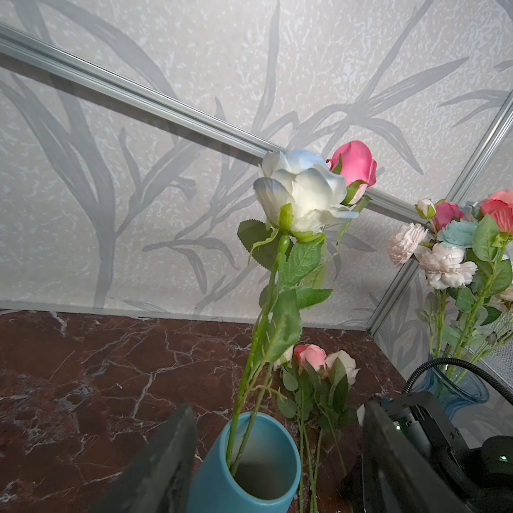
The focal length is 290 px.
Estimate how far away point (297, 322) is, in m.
0.21
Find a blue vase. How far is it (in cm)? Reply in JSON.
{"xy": [457, 392], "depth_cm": 43.8}
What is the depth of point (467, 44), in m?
0.62
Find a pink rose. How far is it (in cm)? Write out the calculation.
Pixel: (358, 161)
Opposite edges: (343, 145), (365, 190)
Size in pixels = √((365 − 343)² + (190 − 145)²) = 50 px
True size ≈ 4.7 cm
Depth = focal length × true size ÷ size in pixels = 290 × 4.7 ÷ 50 = 27.3 cm
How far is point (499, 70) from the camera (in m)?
0.69
